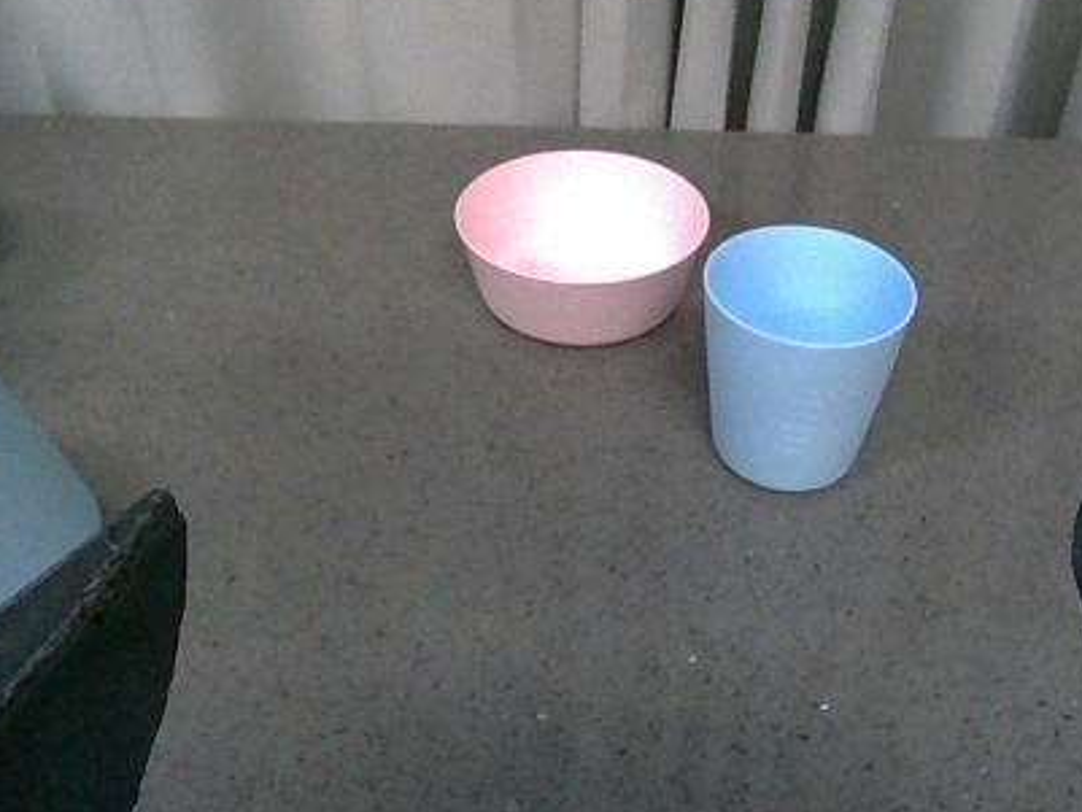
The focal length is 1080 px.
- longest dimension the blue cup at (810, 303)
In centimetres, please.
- roughly 10.2 centimeters
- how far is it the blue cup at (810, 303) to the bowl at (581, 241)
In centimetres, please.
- roughly 15.5 centimeters
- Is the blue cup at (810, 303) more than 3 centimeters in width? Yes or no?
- yes
